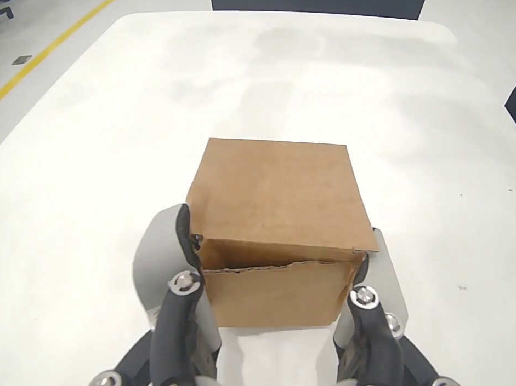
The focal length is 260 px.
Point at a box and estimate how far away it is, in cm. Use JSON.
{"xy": [281, 229], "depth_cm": 10.9}
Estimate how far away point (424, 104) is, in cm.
30.8
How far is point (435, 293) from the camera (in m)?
0.19
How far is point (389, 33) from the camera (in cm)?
41.2
